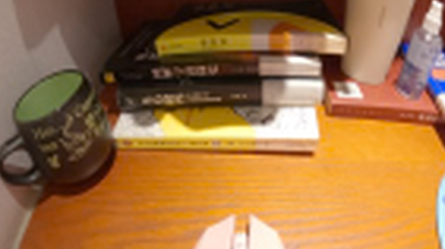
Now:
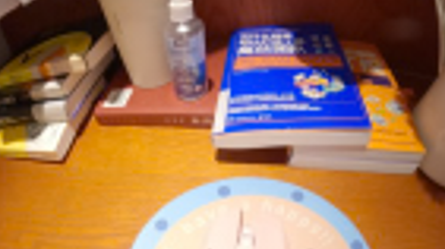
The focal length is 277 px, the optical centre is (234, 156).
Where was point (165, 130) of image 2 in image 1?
[397, 124]
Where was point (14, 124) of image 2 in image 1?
[204, 105]
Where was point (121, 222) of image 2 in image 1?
[416, 205]
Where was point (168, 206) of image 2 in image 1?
[442, 185]
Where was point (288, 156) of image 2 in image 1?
out of view
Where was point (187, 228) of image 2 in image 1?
out of view
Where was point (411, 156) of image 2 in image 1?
out of view
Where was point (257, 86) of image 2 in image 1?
out of view
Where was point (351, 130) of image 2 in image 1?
out of view
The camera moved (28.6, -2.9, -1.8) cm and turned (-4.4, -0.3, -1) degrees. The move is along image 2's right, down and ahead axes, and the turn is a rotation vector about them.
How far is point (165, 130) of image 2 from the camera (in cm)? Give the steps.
Same point in image 1: (397, 124)
Lens distortion: too large to triangulate
Depth ≈ 31.4 cm
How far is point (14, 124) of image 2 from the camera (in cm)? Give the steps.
Same point in image 1: (204, 105)
Lens distortion: too large to triangulate
Depth ≈ 29.5 cm
